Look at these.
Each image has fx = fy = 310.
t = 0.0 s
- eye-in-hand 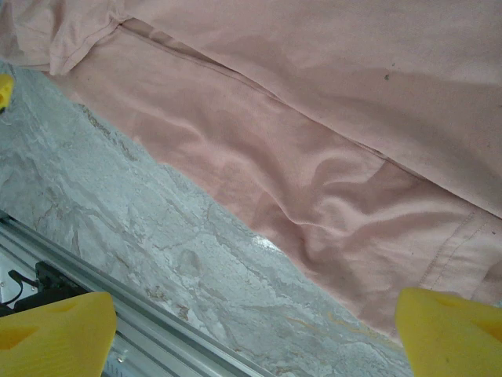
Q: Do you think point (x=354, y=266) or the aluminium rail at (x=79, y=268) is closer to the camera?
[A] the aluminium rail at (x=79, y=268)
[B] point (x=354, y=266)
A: [B] point (x=354, y=266)
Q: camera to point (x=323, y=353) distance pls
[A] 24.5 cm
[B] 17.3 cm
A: [A] 24.5 cm
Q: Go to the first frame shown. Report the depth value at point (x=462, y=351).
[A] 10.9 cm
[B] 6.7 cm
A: [B] 6.7 cm
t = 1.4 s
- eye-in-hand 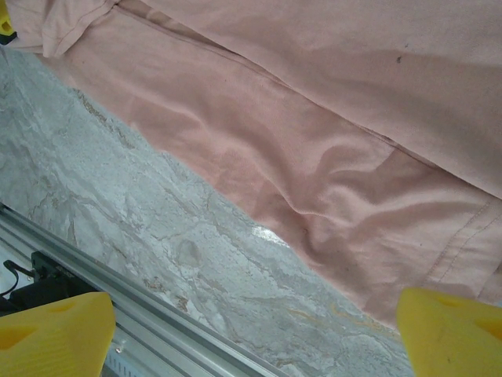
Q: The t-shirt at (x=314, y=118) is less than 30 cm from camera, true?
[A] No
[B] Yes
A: [B] Yes
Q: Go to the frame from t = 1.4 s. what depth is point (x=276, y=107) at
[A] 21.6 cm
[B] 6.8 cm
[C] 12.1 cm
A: [A] 21.6 cm
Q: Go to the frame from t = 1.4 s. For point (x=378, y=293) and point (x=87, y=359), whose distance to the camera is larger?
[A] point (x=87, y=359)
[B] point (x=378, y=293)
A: [B] point (x=378, y=293)
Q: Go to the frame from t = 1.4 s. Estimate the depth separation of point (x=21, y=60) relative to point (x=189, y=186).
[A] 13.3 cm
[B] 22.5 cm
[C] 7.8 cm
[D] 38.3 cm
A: [A] 13.3 cm
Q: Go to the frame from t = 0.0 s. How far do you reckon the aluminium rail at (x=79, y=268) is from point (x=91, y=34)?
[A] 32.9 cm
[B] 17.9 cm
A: [A] 32.9 cm
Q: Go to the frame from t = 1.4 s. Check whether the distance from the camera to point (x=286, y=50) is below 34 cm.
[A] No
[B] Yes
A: [B] Yes
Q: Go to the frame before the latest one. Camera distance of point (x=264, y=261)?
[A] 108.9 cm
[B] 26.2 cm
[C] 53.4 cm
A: [B] 26.2 cm
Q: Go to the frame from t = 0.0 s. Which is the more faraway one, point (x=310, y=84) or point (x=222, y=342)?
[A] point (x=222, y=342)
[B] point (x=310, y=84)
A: [A] point (x=222, y=342)
